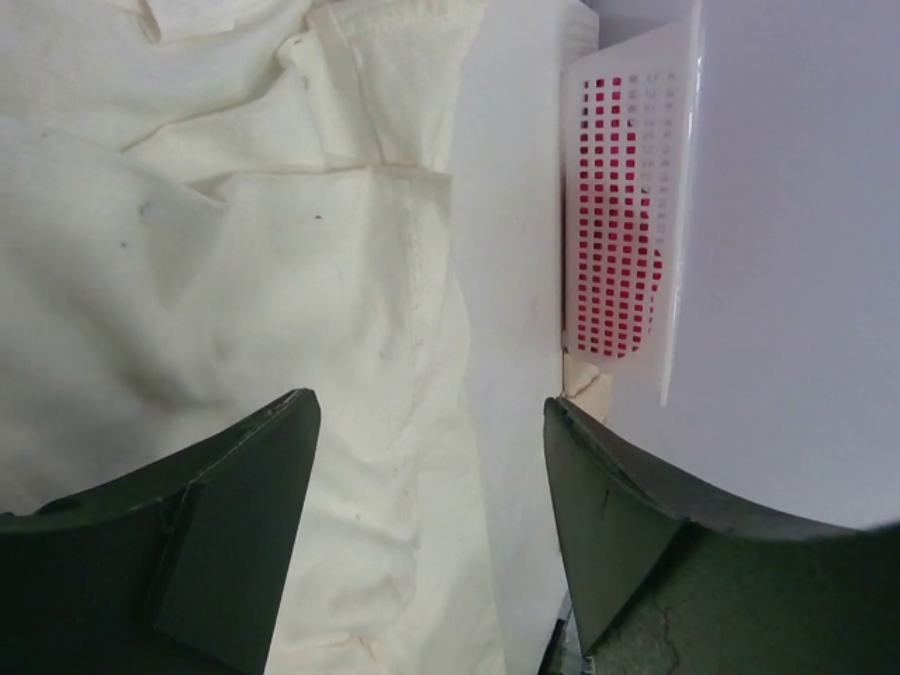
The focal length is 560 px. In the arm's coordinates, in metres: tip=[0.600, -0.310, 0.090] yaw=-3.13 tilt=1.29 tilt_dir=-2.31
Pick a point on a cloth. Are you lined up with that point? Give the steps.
Cloth: at (227, 200)
Going straight down, the gripper lands at: (256, 388)
Offset right in the image ≈ -0.012 m
Offset up in the image ≈ 0.056 m
Image right, in the arm's axes = (cos(yaw), sin(yaw)) = (cos(-3.13), sin(-3.13)) = (-1.000, -0.012)
Image up, in the arm's axes = (-sin(yaw), cos(yaw)) = (0.012, -1.000)
Move = offset right × image right + offset up × image up = -0.012 × (-1.000, -0.012) + 0.056 × (0.012, -1.000) = (0.013, -0.056) m
Goal = tip + move = (0.600, -0.310) + (0.013, -0.056) = (0.613, -0.366) m
Distance to move = √(0.013² + (-0.056)²) = 0.057 m
Lined up (within 0.02 m)? 0.057 ≥ 0.02, so no
